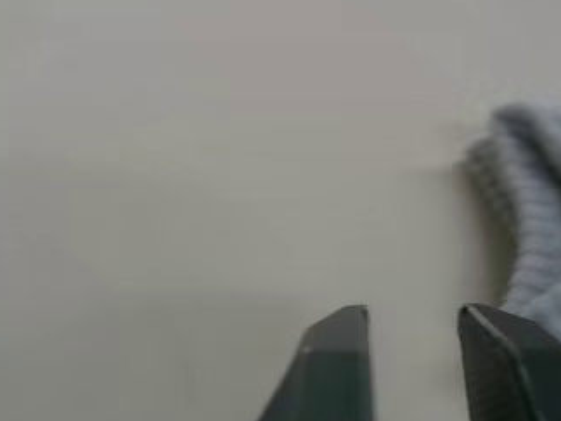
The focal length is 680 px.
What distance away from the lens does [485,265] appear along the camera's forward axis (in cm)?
14.5

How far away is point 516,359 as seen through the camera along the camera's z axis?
0.230ft

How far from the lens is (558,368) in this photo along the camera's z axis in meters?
0.069

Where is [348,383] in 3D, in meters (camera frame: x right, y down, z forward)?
(0.007, 0.019, 0.072)

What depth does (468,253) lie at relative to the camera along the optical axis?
146mm

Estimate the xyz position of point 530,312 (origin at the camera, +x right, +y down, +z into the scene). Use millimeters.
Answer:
(48, 19, 125)

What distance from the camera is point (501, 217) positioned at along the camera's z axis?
0.156 metres

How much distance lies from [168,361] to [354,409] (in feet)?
0.165

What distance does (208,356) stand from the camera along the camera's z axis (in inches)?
4.45

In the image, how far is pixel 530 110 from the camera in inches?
6.47

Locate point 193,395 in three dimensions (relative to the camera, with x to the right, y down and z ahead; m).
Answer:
(-0.014, 0.029, 0.108)

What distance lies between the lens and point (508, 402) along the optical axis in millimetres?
68

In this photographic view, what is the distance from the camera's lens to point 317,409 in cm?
6.8
